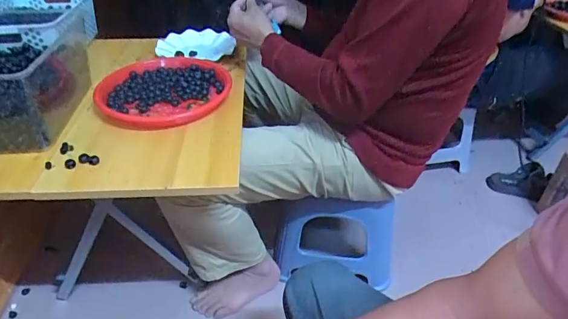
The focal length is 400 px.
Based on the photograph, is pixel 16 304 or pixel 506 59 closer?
pixel 16 304

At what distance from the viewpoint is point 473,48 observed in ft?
2.20

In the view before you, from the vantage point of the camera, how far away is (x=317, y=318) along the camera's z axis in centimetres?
57.9

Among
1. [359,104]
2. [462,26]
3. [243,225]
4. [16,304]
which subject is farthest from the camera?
[16,304]

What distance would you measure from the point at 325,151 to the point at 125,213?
458 mm

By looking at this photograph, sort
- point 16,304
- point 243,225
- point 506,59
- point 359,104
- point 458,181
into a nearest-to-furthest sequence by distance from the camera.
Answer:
point 359,104 → point 243,225 → point 16,304 → point 506,59 → point 458,181

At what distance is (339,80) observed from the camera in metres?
0.67

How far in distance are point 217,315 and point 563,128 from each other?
4.304ft

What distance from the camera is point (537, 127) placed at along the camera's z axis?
4.924 ft

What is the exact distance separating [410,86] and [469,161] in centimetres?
84.5

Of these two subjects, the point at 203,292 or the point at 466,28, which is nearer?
the point at 466,28

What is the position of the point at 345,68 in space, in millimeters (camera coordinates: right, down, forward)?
(98, -146, 648)

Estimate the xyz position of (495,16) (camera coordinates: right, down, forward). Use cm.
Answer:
(35.4, -23.9, 67.6)

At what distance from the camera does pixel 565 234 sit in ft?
0.99

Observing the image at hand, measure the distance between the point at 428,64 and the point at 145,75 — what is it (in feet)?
1.81

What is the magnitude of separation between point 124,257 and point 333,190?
25.66 inches

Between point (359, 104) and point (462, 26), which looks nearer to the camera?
point (462, 26)

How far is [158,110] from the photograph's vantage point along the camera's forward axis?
0.74m

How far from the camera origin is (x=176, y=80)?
81.6cm

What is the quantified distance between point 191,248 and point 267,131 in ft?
1.01

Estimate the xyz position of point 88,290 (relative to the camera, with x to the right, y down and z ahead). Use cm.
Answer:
(-48.8, 32.7, 101.0)

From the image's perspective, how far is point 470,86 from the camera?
732mm

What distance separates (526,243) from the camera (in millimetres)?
331
